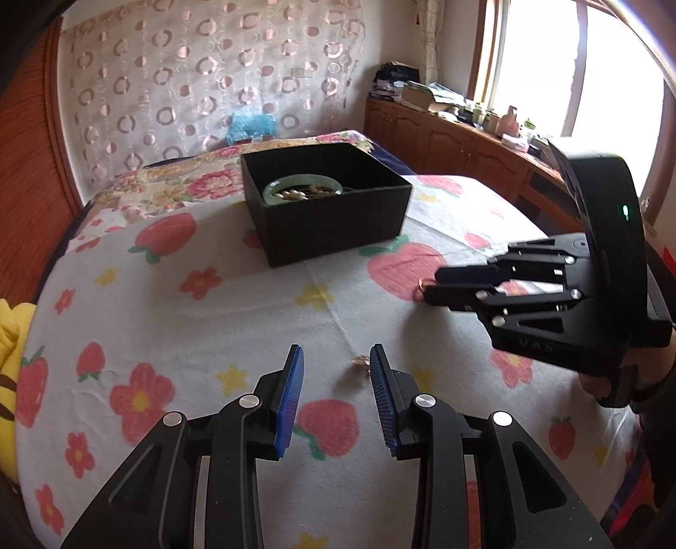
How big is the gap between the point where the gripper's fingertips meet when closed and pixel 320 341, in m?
0.03

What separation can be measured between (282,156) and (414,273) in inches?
7.23

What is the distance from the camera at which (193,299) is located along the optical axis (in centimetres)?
17.5

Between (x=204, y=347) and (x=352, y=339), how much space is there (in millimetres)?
97

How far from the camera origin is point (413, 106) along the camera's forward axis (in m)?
1.44

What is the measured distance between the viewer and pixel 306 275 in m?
0.20

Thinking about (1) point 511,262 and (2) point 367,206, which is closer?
(1) point 511,262

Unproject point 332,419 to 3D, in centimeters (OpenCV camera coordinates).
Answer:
(-0.3, 7.2, 12.9)

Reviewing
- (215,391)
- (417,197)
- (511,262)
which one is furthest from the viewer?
(417,197)

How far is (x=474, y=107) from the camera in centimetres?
130.4

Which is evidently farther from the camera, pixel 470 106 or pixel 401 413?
pixel 470 106

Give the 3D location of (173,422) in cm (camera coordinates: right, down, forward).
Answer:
(-5.2, 4.3, 6.2)

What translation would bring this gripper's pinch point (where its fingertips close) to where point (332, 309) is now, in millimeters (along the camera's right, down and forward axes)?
(-4, -19, 50)

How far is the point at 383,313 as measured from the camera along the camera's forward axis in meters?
0.18

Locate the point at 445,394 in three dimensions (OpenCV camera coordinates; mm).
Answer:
(66, 66, 142)

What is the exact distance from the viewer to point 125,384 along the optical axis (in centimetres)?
12.1

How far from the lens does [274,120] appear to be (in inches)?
65.85

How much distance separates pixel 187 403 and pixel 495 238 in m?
0.34

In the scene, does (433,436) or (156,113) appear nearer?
(433,436)

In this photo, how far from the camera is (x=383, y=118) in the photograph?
68.69 inches

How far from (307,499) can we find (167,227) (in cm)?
28.0

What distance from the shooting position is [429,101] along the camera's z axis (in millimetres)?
1286

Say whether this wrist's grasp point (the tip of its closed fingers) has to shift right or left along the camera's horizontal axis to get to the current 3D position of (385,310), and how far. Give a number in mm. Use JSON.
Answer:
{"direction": "right", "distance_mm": 35}

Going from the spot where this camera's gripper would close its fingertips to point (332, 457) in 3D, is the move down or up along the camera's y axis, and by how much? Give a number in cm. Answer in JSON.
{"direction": "down", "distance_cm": 5.3}

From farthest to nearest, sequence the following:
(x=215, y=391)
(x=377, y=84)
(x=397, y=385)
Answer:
(x=377, y=84) > (x=215, y=391) > (x=397, y=385)

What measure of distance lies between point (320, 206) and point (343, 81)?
212.9cm

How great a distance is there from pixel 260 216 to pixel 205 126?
1947 mm
